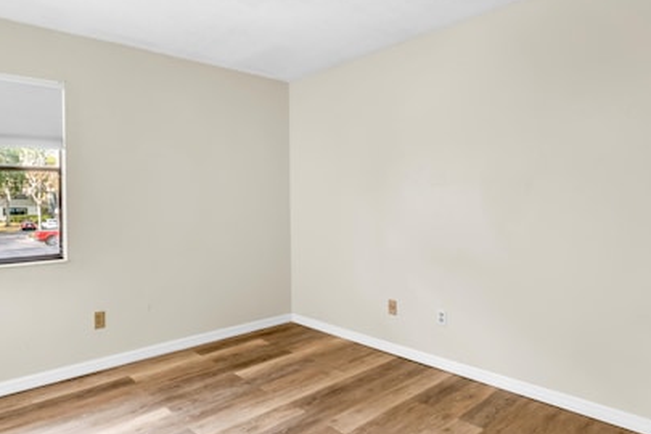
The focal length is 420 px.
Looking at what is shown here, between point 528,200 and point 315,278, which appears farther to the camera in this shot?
point 315,278

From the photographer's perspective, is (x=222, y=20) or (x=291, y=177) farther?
(x=291, y=177)

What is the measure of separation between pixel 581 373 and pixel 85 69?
145 inches

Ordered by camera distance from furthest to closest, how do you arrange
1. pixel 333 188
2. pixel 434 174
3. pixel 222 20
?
pixel 333 188
pixel 434 174
pixel 222 20

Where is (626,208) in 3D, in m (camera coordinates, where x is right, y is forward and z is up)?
(1.56, 2.58, 0.05)

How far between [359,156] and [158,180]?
1.70m

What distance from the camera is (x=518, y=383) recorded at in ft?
9.74

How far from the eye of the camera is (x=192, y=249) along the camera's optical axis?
3449 millimetres

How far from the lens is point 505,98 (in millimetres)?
2954

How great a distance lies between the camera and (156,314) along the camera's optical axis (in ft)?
10.6

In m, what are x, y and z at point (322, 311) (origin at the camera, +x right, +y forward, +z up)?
(-0.06, 4.07, -0.88)

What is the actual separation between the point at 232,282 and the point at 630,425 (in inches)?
108

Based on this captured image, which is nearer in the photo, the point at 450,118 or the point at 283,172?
the point at 450,118

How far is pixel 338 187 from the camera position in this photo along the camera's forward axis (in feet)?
12.8

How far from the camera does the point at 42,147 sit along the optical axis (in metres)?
2.56

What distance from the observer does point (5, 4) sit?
7.23ft

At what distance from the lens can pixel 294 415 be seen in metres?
2.49

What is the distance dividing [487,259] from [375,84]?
1.61m

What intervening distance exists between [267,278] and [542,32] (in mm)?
2836

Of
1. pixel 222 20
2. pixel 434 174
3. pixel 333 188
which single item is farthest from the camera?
pixel 333 188

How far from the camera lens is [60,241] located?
8.92 ft

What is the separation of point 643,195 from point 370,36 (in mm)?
1918

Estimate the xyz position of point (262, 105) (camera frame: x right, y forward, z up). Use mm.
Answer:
(-622, 3990, 1076)
